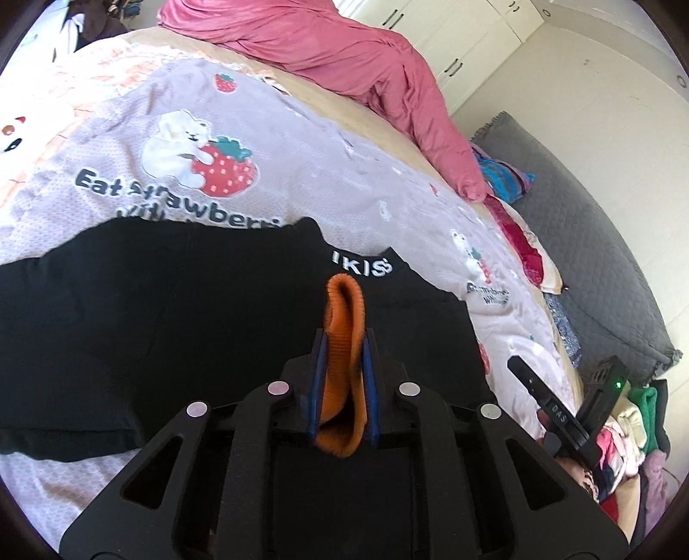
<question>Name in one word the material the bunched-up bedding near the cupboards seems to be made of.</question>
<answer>Fabric</answer>
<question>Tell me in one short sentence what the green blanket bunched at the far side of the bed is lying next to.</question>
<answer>The bunched blanket is pink, not green, and it lies next to the pale printed bedcover.</answer>
<question>Does the camera see the pale strawberry-print bedcover at [301, 155] from a shorter distance than the black garment at [172, 327]? (Y/N)</question>
<answer>N</answer>
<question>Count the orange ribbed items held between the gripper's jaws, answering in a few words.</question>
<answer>Just one</answer>
